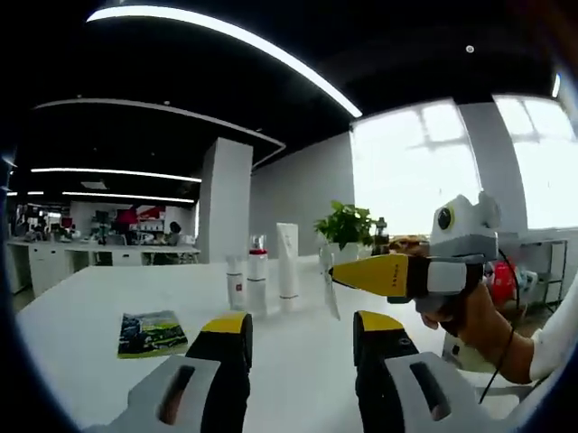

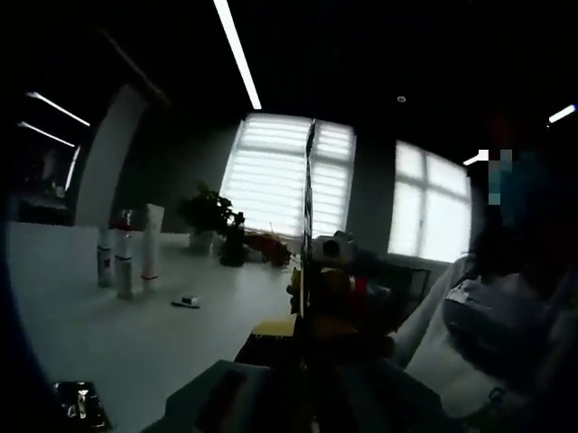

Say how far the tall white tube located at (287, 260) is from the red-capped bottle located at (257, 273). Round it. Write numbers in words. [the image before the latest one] Seven centimetres.
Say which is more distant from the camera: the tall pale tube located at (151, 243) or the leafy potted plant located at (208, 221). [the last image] The leafy potted plant.
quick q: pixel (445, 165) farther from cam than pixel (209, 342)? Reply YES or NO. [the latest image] YES.
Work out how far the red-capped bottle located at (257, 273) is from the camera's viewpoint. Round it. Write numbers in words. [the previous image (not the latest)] Thirty-four centimetres.
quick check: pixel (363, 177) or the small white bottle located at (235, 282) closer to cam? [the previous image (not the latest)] The small white bottle located at (235, 282).
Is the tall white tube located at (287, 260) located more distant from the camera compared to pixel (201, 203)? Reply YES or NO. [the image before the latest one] NO.
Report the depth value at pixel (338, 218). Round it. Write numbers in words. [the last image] Two hundred thirty-nine centimetres.
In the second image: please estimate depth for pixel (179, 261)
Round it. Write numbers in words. Sixty-three centimetres.
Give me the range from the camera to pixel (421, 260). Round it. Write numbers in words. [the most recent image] Two hundred thirty-two centimetres.
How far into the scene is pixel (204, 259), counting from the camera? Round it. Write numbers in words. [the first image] Two hundred sixty-nine centimetres.
